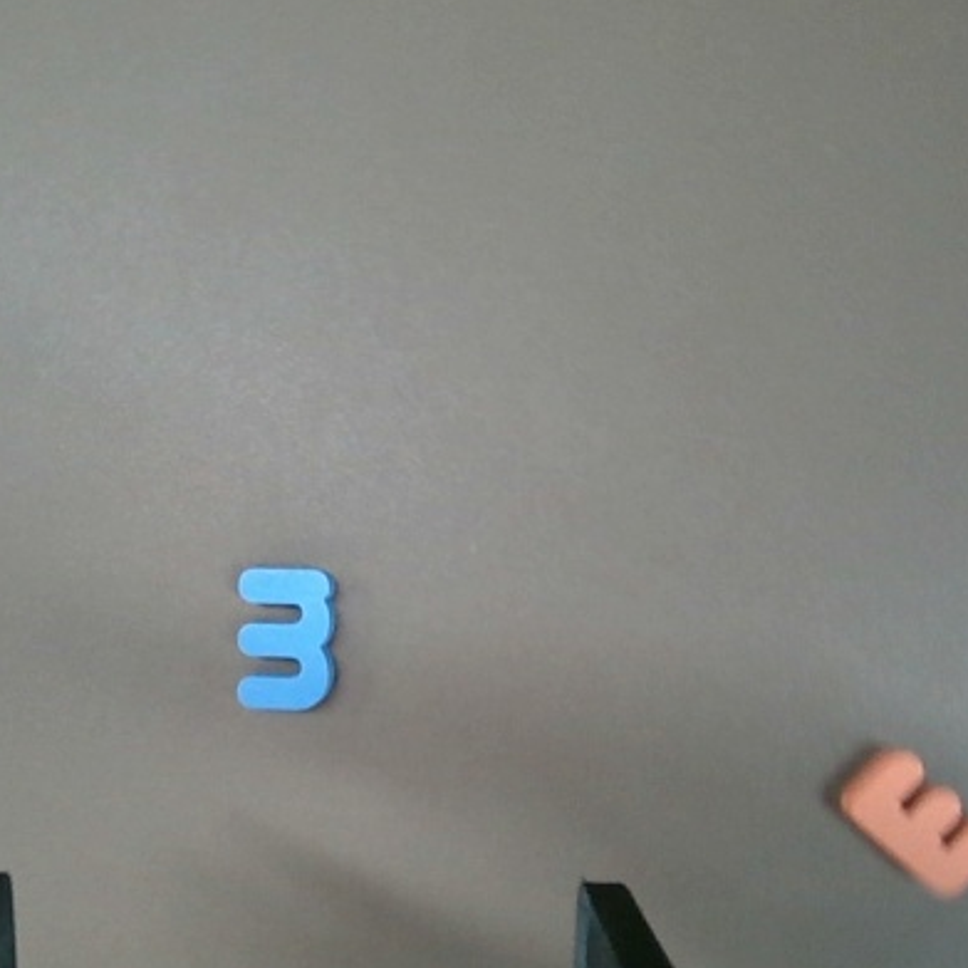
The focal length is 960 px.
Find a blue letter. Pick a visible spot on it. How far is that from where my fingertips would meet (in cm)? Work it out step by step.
Where the fingertips would meet: pixel (296, 928), depth ~ 16.4 cm
Blue letter: pixel (303, 590), depth ~ 24.7 cm
Ahead = object depth - fingertip depth = 24.7 - 16.4 = 8.3 cm
Right of the fingertips ~ -0.3 cm
Down from the fingertips ~ -5.6 cm
Straight-line distance = sqrt(ahead**2 + right**2 + down**2) = sqrt(8.3**2 + (-0.3)**2 + (-5.6)**2) = 10.0 cm
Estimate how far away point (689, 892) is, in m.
0.241
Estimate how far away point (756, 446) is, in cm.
23.9
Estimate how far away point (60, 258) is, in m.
0.263
